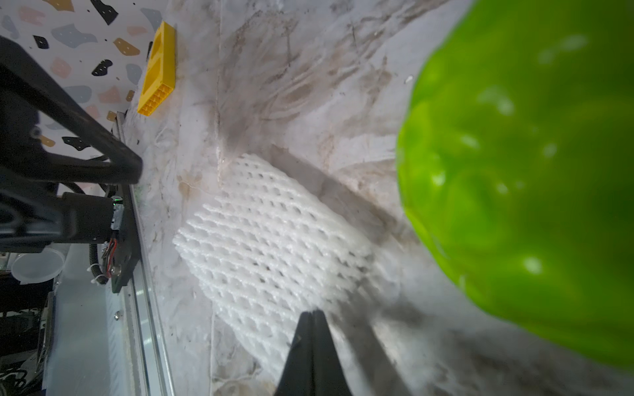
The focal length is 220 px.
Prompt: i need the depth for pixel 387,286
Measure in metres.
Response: I'd estimate 0.095 m.

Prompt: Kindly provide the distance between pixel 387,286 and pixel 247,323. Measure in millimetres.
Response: Around 75 mm.

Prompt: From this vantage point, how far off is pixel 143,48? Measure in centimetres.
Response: About 47.7 cm.

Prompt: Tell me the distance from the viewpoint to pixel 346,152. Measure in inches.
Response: The camera is 4.7 in from pixel 346,152.

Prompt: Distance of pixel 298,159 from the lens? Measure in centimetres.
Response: Somewhere near 14.0 cm.

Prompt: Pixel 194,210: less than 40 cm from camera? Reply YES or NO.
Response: YES.

